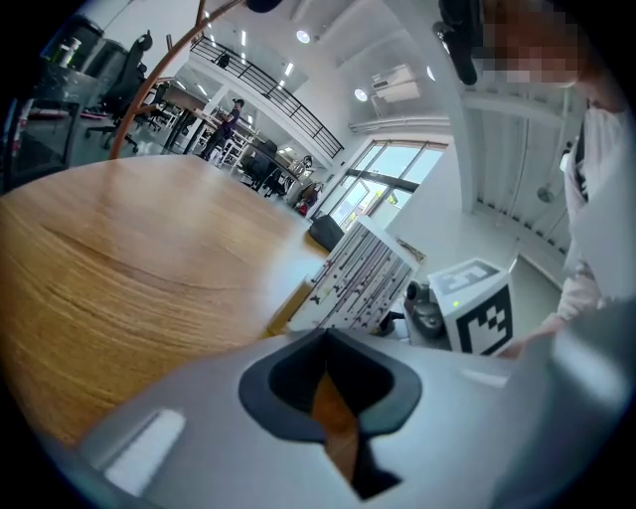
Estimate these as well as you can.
the spot at pixel (392,164) z-depth: 4.1 m
line length the spot at pixel (332,206) to the spot at pixel (400,128): 3.6 m
deeper object, the spot at pixel (377,345) vs the spot at pixel (400,128): the spot at pixel (400,128)
the spot at pixel (332,206) depth: 5.3 m
deeper object, the spot at pixel (377,129) vs the spot at pixel (288,358): the spot at pixel (377,129)
